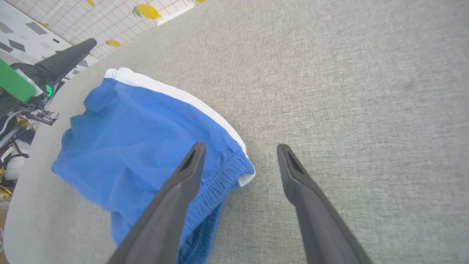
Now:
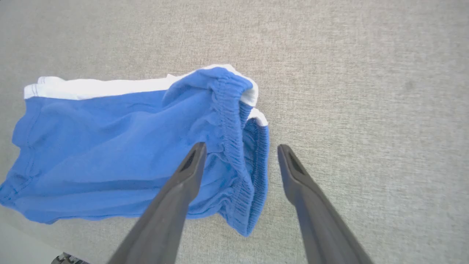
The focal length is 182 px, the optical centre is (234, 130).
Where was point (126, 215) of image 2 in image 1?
out of view
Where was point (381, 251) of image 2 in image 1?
out of view
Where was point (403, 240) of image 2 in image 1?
out of view
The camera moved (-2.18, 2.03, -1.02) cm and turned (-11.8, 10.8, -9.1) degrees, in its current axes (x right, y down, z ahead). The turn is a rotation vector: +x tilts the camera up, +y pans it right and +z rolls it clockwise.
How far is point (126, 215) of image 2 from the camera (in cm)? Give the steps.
Match in image 1: out of view, so can't triangulate
Depth ≈ 17.6 cm
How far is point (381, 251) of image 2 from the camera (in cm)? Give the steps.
Match in image 1: out of view, so can't triangulate
Depth ≈ 12.4 cm
